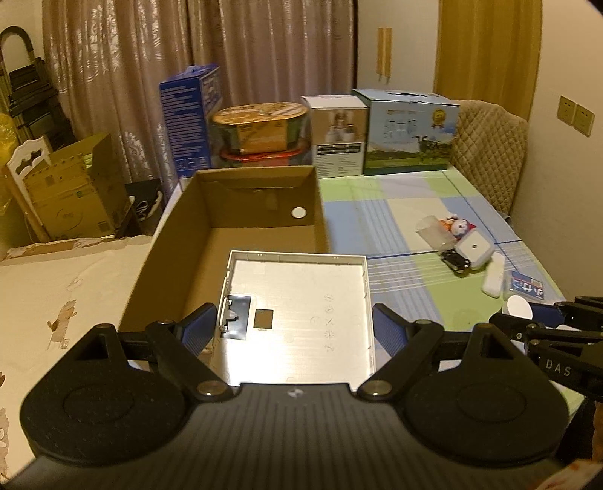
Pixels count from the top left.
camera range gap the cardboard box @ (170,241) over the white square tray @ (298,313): 0.212 metres.
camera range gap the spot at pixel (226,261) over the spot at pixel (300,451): 0.435 metres.
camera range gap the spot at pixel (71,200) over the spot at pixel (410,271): 0.443 metres.
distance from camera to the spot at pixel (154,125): 1.423 metres.
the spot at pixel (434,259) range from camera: 0.467 metres.
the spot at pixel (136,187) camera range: 1.543 metres.
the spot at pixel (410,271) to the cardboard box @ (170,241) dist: 0.384 metres.
